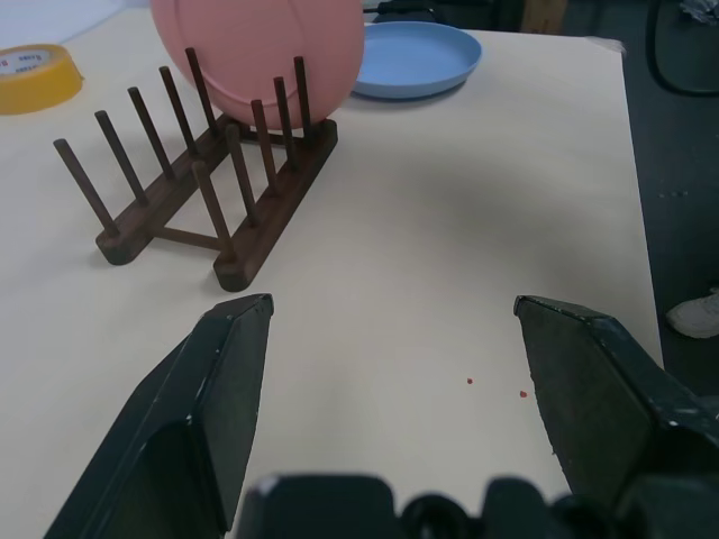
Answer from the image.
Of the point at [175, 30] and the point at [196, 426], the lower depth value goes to the point at [196, 426].
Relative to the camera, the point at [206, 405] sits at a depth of 6.3 cm.
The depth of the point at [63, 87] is 47.6 cm.
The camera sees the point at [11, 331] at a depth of 27.2 cm.
